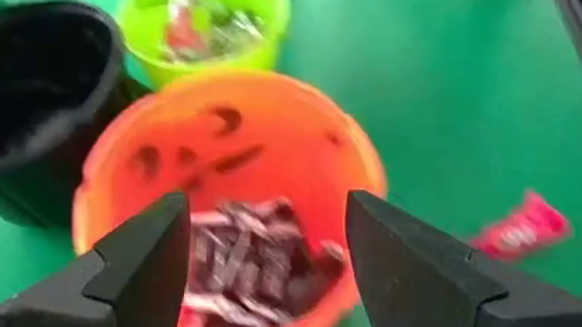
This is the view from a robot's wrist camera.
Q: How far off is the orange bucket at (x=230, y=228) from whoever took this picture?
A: About 36.1 centimeters.
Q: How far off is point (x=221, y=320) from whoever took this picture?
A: About 32.8 centimeters.
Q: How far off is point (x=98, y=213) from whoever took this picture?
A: About 26.2 centimeters.
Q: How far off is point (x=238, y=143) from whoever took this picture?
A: About 34.7 centimeters.
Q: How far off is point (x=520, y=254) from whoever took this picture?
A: About 37.4 centimeters.
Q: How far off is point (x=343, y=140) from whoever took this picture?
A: About 29.1 centimeters.
